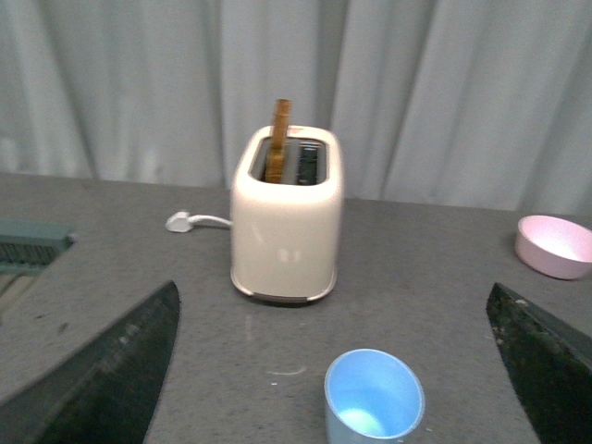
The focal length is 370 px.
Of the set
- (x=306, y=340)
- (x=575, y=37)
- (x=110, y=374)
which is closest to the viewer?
(x=110, y=374)

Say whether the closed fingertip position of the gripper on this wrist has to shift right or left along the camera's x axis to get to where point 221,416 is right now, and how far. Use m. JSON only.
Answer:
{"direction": "left", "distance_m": 0.082}

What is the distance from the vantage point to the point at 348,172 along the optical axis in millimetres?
696

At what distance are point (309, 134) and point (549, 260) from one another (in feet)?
1.299

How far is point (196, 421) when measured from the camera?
350mm

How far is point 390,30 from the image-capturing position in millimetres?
567

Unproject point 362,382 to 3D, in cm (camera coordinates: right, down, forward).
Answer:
(6.3, 14.6, 34.7)

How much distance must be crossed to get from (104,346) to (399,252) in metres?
0.553

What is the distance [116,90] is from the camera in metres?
0.661

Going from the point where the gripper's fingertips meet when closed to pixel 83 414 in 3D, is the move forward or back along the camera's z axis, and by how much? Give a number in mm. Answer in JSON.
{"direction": "back", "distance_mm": 41}

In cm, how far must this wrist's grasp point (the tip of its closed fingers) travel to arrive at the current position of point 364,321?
38.1

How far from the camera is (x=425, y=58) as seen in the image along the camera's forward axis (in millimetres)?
569

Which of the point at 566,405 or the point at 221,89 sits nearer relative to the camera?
the point at 566,405

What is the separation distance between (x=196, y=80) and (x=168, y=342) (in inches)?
24.36

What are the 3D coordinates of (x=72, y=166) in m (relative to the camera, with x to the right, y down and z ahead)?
(-0.444, -0.121, 0.729)

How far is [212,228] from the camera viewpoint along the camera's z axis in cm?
61.0

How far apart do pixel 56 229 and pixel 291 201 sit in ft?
1.396

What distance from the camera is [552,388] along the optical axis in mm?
77

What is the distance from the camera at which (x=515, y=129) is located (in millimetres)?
627

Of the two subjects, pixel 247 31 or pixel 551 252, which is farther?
pixel 247 31

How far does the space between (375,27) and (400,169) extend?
0.246m

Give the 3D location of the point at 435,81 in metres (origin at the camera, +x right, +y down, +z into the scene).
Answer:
(0.225, -0.234, 0.589)

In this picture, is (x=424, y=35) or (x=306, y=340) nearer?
(x=306, y=340)

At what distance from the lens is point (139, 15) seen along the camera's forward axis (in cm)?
57.6

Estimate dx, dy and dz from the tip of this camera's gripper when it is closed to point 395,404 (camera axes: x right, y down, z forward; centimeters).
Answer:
(8.0, 14.2, 23.0)

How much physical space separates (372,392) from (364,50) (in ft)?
1.591

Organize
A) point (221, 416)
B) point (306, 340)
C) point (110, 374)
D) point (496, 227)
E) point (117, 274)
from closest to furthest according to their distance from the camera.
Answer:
point (110, 374) → point (221, 416) → point (306, 340) → point (117, 274) → point (496, 227)
